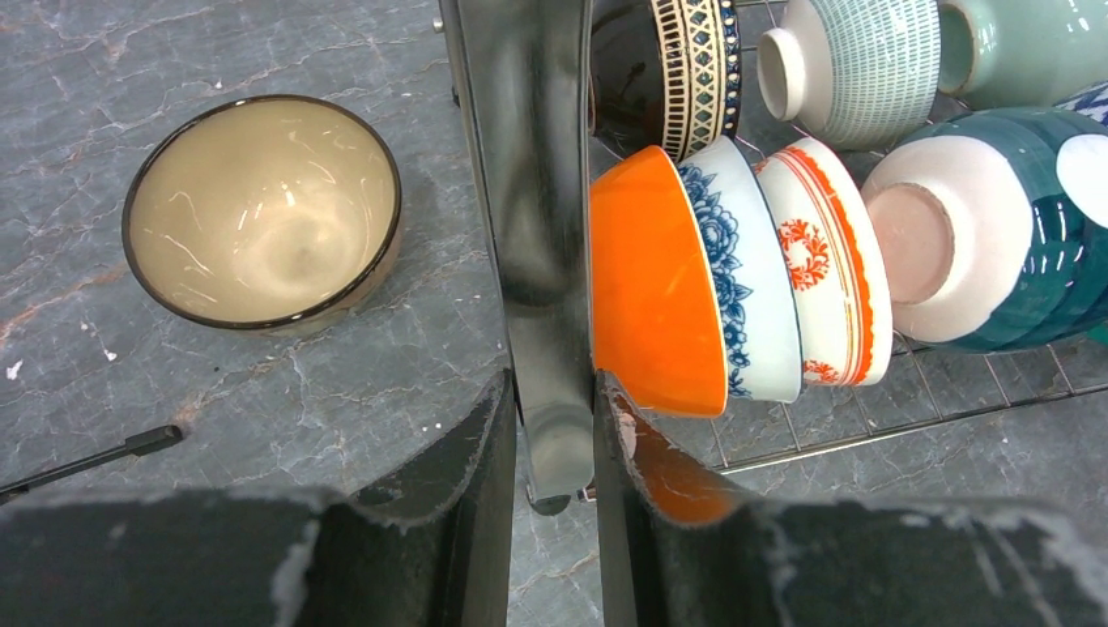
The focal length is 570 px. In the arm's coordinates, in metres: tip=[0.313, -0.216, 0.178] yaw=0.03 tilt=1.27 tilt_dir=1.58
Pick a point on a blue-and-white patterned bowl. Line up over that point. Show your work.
Blue-and-white patterned bowl: at (717, 175)
Spot straight below the gripper: (555, 385)
Offset right in the image ≈ 0.063 m
Offset up in the image ≈ 0.088 m
Image right, in the arm's axes = (cos(yaw), sin(yaw)) = (cos(0.03), sin(0.03)) = (1.000, 0.030)
Image up, in the arm's axes = (-sin(yaw), cos(yaw)) = (-0.030, 1.000)
Move = offset right × image right + offset up × image up = 0.063 × (1.000, 0.030) + 0.088 × (-0.030, 1.000) = (0.060, 0.090) m
Target = tip + move = (0.313, -0.216) + (0.060, 0.090) = (0.373, -0.126) m
Distance to move = √(0.060² + 0.090²) = 0.108 m
Lined up already (within 0.02 m)? 0.108 ≥ 0.02, so no
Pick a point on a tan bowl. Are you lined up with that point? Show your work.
Tan bowl: at (263, 203)
Spot straight below the gripper: (555, 385)
Offset right in the image ≈ -0.158 m
Offset up in the image ≈ 0.139 m
Image right, in the arm's axes = (cos(yaw), sin(yaw)) = (cos(0.03), sin(0.03)) = (1.000, 0.030)
Image up, in the arm's axes = (-sin(yaw), cos(yaw)) = (-0.030, 1.000)
Move = offset right × image right + offset up × image up = -0.158 × (1.000, 0.030) + 0.139 × (-0.030, 1.000) = (-0.162, 0.134) m
Target = tip + move = (0.313, -0.216) + (-0.162, 0.134) = (0.151, -0.082) m
Distance to move = √((-0.162)² + 0.134²) = 0.210 m
Lined up (within 0.02 m)? 0.210 ≥ 0.02, so no
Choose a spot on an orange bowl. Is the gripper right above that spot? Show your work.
Orange bowl: at (656, 312)
Spot straight below the gripper: (555, 385)
Offset right in the image ≈ 0.036 m
Offset up in the image ≈ 0.035 m
Image right, in the arm's axes = (cos(yaw), sin(yaw)) = (cos(0.03), sin(0.03)) = (1.000, 0.030)
Image up, in the arm's axes = (-sin(yaw), cos(yaw)) = (-0.030, 1.000)
Move = offset right × image right + offset up × image up = 0.036 × (1.000, 0.030) + 0.035 × (-0.030, 1.000) = (0.035, 0.036) m
Target = tip + move = (0.313, -0.216) + (0.035, 0.036) = (0.348, -0.180) m
Distance to move = √(0.035² + 0.036²) = 0.050 m
Lined up (within 0.02 m)? 0.050 ≥ 0.02, so no
